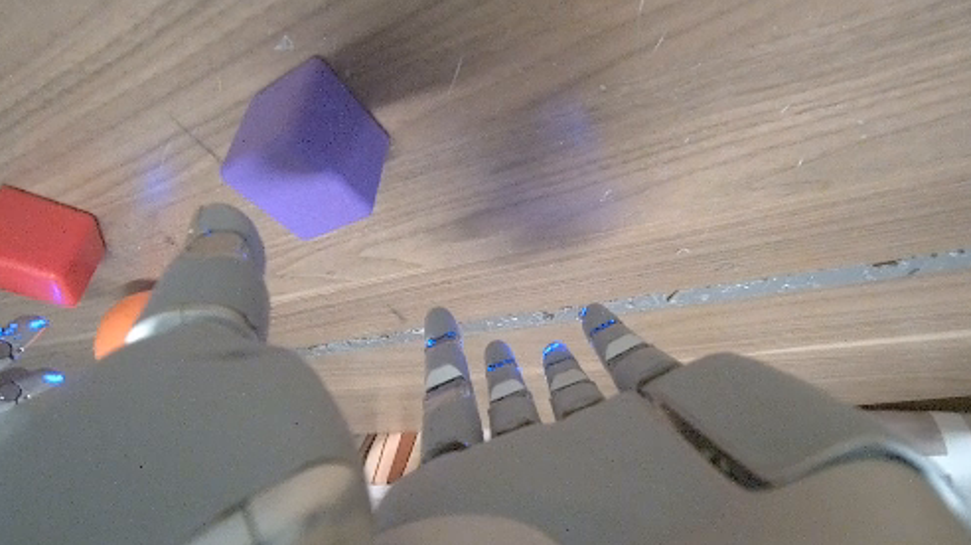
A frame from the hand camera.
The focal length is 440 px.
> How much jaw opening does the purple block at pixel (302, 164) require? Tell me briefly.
The purple block at pixel (302, 164) measures 58 mm across.
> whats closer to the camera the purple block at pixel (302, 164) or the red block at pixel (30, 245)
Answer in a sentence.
Of the red block at pixel (30, 245) and the purple block at pixel (302, 164), the one nearer the lens is the purple block.
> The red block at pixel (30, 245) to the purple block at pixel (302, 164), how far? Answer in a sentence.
The red block at pixel (30, 245) and the purple block at pixel (302, 164) are 195 mm apart.
